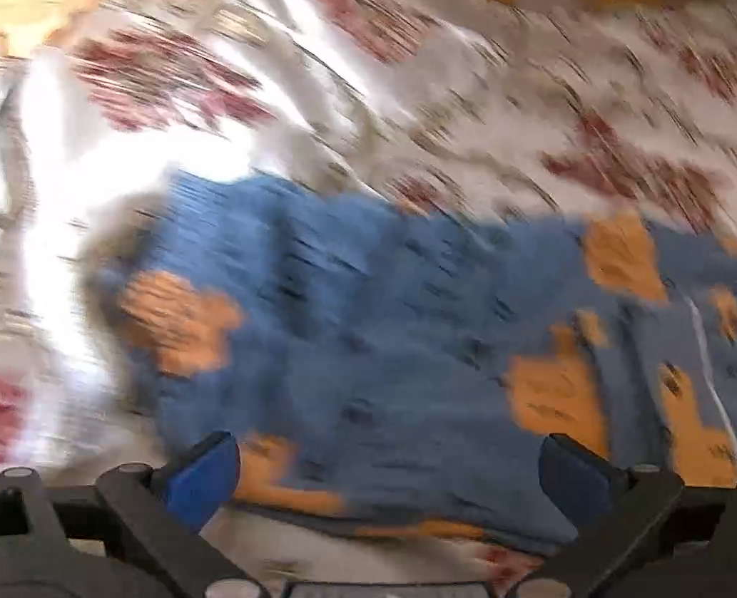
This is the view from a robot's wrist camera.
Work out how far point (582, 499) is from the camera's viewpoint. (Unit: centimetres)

It's 10.4 centimetres away.

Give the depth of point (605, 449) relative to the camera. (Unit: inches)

6.6 inches or so.

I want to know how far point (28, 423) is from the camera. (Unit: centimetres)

That's 13.3 centimetres.

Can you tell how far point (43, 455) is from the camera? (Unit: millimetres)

132 millimetres from the camera.

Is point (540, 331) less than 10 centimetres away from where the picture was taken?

Nope.

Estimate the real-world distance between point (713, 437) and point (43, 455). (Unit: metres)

Straight line: 0.223 metres.

